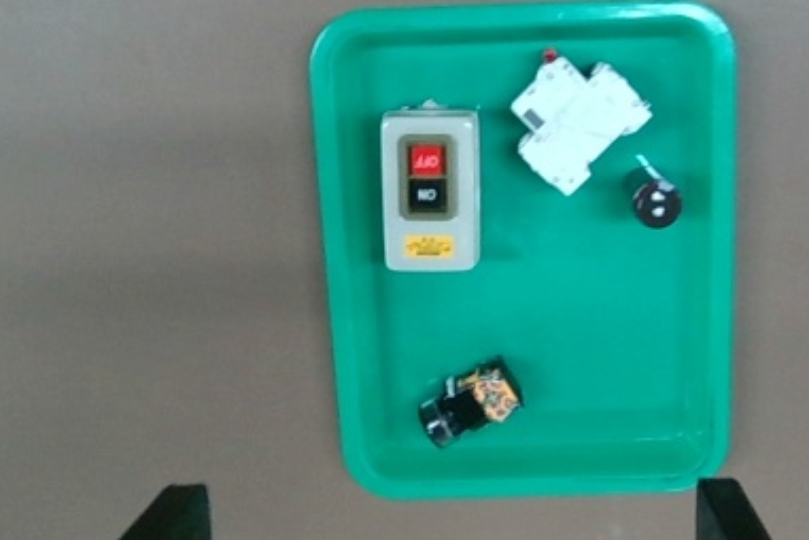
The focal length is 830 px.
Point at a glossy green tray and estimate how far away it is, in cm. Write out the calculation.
Pixel: (604, 309)
Edges: (520, 4), (534, 493)
Size in the image = √((534 - 520)² + (493 - 4)²) = 489 px
Physical size ≈ 32.8 cm
Depth = focal length × physical size / size in the image = 830 × 32.8 / 489 = 55.7 cm
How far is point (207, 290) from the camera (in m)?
0.57
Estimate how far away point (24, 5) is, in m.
0.53
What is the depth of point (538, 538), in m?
0.60
